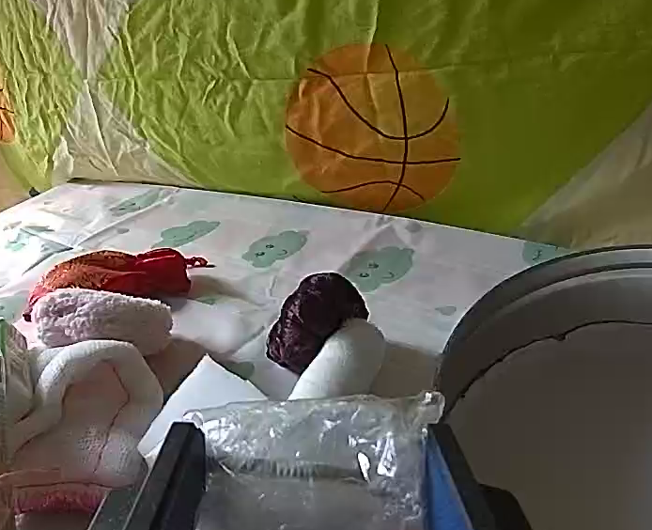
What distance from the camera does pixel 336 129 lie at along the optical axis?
0.446 metres

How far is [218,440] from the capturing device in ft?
0.385

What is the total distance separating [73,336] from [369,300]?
7.43 inches

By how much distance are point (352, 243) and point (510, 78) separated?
17.7 cm

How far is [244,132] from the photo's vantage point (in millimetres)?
492

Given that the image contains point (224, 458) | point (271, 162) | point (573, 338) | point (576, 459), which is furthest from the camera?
point (271, 162)

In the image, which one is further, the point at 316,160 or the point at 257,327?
the point at 316,160

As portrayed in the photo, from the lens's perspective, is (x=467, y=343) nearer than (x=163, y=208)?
Yes

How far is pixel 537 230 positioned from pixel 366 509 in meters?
0.360

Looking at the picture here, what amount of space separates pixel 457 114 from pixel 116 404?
0.962ft

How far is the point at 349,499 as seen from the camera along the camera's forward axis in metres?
0.112

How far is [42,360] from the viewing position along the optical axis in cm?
27.6

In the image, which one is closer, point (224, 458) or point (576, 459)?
point (224, 458)

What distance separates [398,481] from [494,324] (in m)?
0.153

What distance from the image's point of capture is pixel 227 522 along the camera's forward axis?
0.110 m

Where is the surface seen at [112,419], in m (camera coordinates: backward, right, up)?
(-0.253, -0.101, -0.073)

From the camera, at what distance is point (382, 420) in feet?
0.398

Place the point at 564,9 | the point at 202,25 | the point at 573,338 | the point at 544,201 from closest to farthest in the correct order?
the point at 573,338
the point at 564,9
the point at 544,201
the point at 202,25

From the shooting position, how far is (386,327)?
0.348m

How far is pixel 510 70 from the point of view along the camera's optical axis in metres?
0.357

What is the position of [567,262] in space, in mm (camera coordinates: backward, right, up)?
(-267, 119, 2)

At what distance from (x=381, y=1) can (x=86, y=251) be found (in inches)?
12.98

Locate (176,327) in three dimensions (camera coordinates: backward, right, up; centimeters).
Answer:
(-36.3, -9.7, -4.0)
